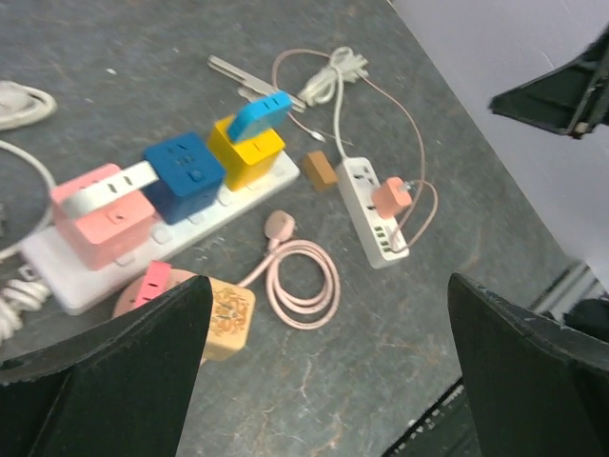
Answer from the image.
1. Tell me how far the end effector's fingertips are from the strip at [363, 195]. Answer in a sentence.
Measured from the fingertips, the strip at [363, 195] is 431 mm away.
